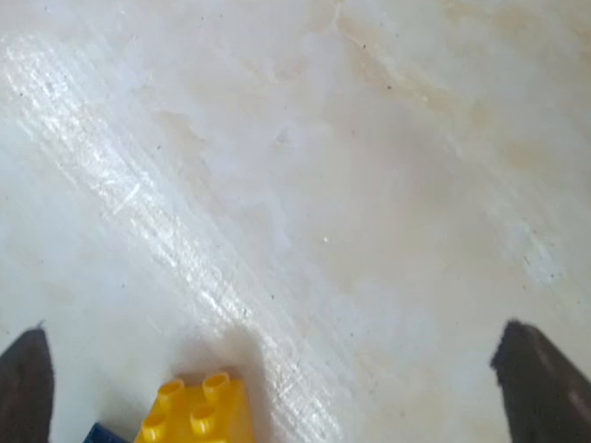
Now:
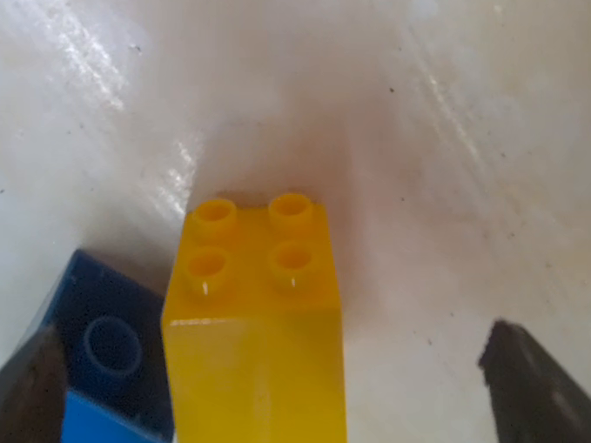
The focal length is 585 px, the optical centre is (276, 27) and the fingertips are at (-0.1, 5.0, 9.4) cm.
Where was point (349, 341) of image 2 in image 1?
out of view
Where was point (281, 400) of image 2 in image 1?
out of view
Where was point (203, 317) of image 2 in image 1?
out of view
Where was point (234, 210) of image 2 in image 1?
[182, 386]
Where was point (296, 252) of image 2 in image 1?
[206, 408]
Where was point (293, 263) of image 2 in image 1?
[203, 415]
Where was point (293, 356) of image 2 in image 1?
out of view
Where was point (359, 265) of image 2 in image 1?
[272, 423]
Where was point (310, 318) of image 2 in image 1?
out of view
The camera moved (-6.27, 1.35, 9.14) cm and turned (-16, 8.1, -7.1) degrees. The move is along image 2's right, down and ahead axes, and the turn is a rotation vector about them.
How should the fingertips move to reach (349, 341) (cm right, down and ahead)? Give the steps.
Same point in image 1: out of view, so can't triangulate
Depth by eye ~ 14.1 cm
Right of the camera ~ 1.8 cm
Down from the camera ~ 7.1 cm
From the fingertips = (right, down, depth) - fingertips = (1.8, 7.1, 14.1) - (-0.1, 5.0, 9.4) = (1.9, 2.1, 4.7) cm
Between the fingers? no
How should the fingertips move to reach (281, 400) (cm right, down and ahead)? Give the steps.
Same point in image 1: out of view, so can't triangulate
Depth by eye ~ 10.6 cm
Right of the camera ~ 0.1 cm
Down from the camera ~ 6.4 cm
From the fingertips = (right, down, depth) - fingertips = (0.1, 6.4, 10.6) - (-0.1, 5.0, 9.4) = (0.2, 1.4, 1.2) cm
Between the fingers? maybe
